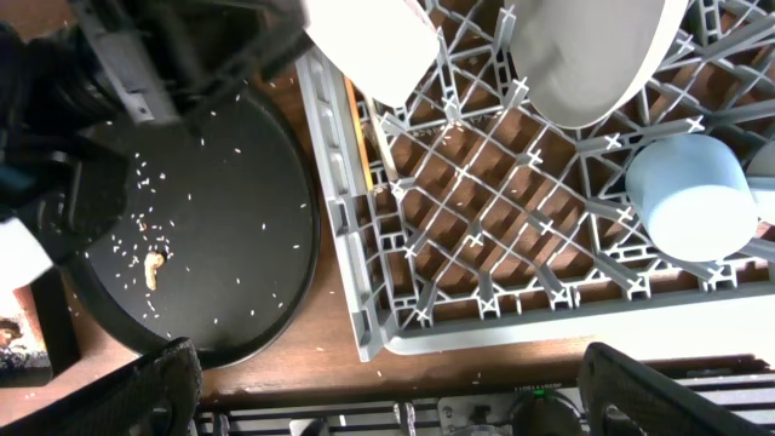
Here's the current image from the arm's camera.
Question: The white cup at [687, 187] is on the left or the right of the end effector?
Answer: right

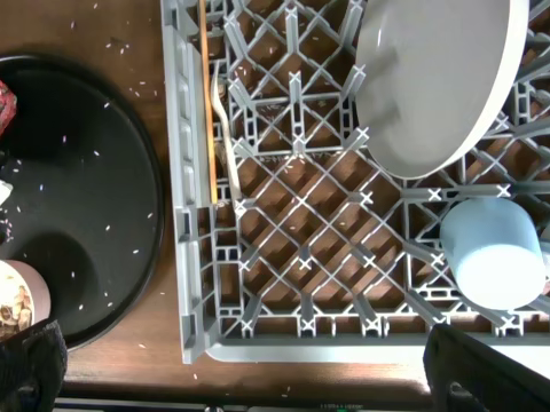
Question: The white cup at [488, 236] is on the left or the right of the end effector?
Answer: right

